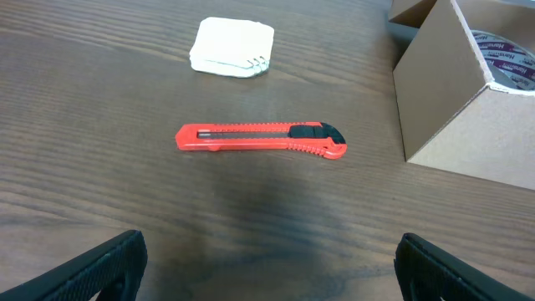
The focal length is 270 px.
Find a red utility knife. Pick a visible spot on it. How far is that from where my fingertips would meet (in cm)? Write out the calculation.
Where the fingertips would meet: pixel (267, 247), depth ≈ 9.5 cm
Red utility knife: pixel (314, 138), depth ≈ 24.1 cm
Ahead = object depth − fingertip depth = 24.1 − 9.5 = 14.6 cm
Right of the fingertips ≈ 4.0 cm
Down from the fingertips ≈ -4.5 cm
Distance = √(ahead² + right² + down²) = √(14.6² + 4.0² + (-4.5)²) = 15.8 cm
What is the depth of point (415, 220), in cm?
22.2
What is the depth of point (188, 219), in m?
0.196
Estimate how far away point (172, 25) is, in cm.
32.0
